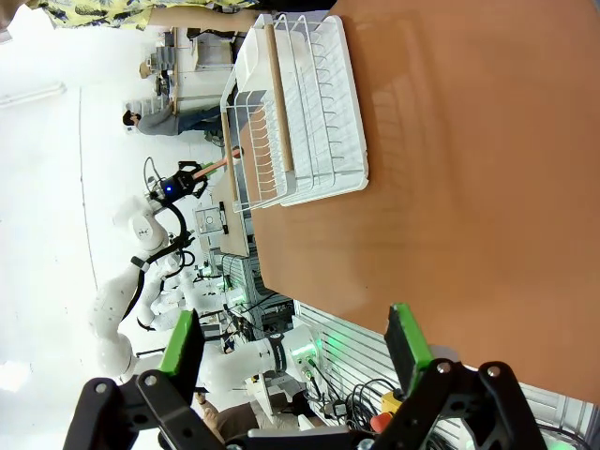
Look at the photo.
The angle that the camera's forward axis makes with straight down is 69 degrees.
